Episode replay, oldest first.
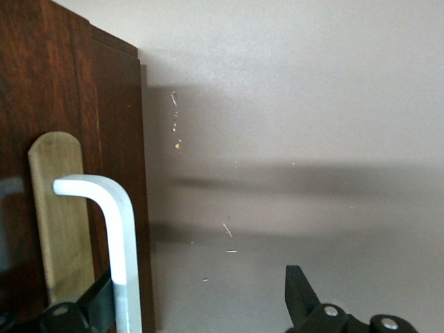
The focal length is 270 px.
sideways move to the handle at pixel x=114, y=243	40 mm to the left
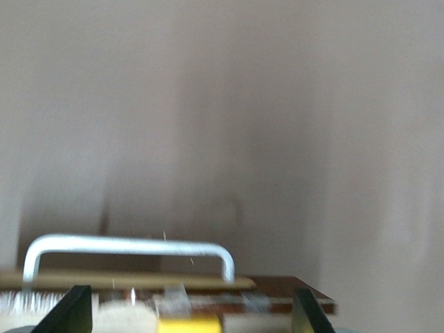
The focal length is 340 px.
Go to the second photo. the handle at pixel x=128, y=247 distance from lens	329 mm
